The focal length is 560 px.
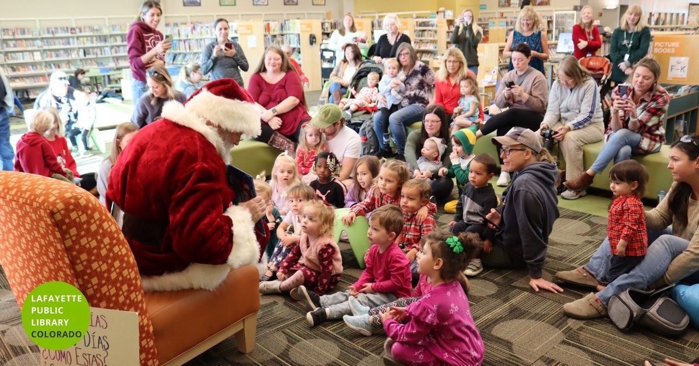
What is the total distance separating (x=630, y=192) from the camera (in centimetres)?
294

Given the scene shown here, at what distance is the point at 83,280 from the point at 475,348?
1524 mm

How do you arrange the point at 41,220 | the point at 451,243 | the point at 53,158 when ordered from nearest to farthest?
the point at 41,220
the point at 451,243
the point at 53,158

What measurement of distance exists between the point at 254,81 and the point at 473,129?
2179 mm

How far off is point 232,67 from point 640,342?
5.32 m

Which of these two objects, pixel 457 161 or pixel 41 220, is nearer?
pixel 41 220

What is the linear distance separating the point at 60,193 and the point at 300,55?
11.9 meters

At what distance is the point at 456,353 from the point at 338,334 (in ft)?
2.44

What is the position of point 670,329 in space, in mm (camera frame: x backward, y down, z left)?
(-2611, 688, -1508)

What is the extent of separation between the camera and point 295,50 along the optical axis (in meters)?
13.5

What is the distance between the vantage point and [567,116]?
4992mm

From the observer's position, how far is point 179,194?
6.89ft

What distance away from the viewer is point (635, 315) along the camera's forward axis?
2.68 m

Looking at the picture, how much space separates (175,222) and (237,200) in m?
0.47

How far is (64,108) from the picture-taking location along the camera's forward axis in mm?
7047

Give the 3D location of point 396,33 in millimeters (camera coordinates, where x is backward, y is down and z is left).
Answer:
(-7664, -2058, -646)

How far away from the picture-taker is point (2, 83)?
17.7 ft

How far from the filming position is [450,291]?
225cm

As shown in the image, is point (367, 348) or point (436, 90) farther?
point (436, 90)

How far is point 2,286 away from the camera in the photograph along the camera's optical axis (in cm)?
363

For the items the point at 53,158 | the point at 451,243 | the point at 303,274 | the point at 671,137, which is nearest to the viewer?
the point at 451,243

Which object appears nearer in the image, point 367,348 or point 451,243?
point 451,243

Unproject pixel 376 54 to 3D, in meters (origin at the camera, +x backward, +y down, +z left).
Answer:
(-8.13, -1.88, -0.39)
